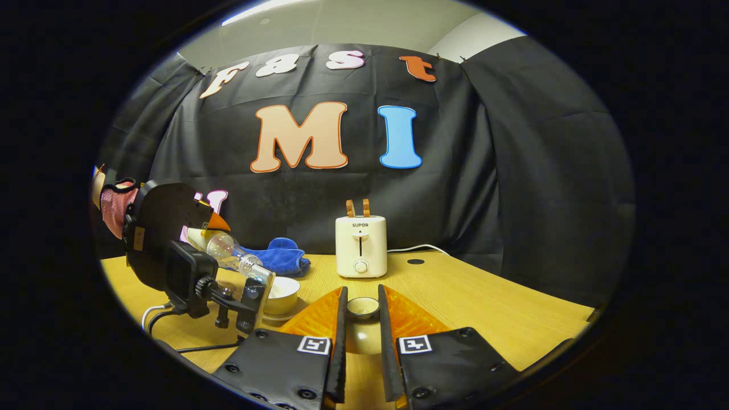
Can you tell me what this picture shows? A fisheye view over a gripper's jaws shows a wooden table with a toaster, a blue cloth and other items, in front of a black curtain decorated with colourful letters.
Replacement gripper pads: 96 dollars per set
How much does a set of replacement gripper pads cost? A set of replacement gripper pads costs 96 dollars.
Report the point-to-point distance between the blue cloth at <281, 256> and the cream toaster at <360, 246>. In cm, please. Around 23.2 centimeters.
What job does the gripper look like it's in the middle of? It seems to be picking up or holding a round container at the table.
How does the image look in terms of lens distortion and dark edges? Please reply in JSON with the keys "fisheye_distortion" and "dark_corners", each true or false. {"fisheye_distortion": true, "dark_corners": true}
